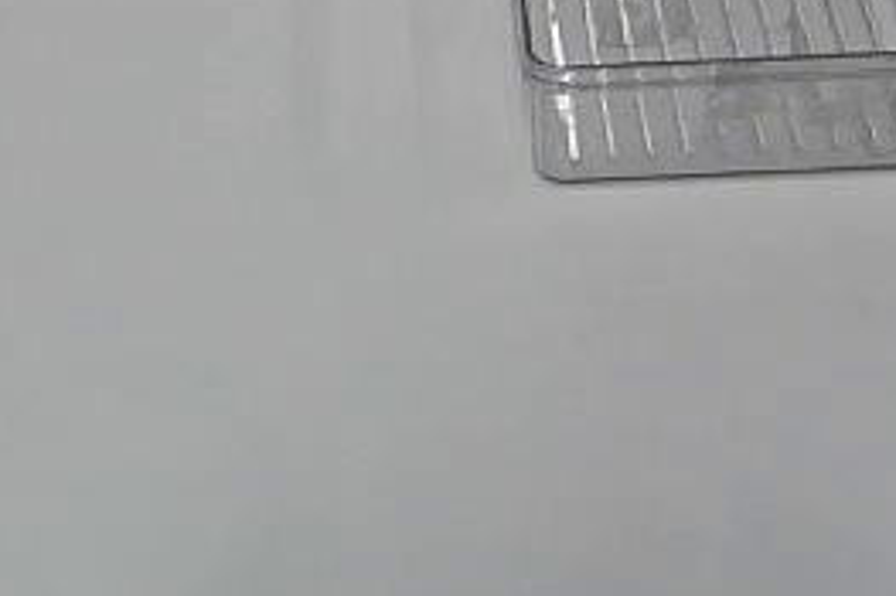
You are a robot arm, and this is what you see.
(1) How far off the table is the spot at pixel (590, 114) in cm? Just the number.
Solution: 3
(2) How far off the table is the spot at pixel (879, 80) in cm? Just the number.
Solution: 3
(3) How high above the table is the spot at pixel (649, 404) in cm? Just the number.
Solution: 0
